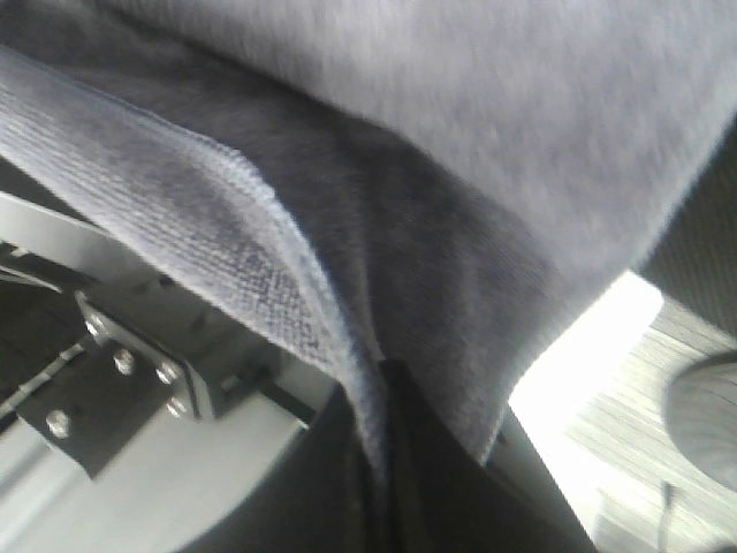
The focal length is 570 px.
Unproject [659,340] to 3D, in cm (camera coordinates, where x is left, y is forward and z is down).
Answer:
(-50.0, 100.0, 14.4)

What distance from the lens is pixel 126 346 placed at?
278mm

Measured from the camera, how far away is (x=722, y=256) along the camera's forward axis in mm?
135

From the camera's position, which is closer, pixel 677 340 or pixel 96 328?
pixel 96 328

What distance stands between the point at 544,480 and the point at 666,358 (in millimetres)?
862

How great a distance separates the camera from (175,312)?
28.2cm

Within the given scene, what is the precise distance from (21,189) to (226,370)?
0.156 meters

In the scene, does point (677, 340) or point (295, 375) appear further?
point (677, 340)

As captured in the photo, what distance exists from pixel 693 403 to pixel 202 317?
3.319ft

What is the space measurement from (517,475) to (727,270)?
0.173m

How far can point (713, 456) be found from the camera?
107.5cm

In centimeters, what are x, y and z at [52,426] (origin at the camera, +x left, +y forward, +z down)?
(13.9, 25.6, 7.5)

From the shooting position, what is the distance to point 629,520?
1363mm

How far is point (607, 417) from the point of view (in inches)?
46.72

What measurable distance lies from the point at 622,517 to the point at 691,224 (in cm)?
148.1

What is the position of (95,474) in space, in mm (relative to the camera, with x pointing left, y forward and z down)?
(121, 256, 96)

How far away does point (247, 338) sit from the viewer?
0.294 m

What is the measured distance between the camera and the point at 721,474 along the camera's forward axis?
1.090 meters

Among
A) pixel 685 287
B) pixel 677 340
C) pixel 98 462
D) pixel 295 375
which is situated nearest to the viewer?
pixel 685 287

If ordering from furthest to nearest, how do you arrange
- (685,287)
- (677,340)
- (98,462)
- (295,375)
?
(677,340), (295,375), (98,462), (685,287)

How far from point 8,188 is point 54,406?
0.430 ft

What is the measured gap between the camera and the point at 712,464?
3.572ft
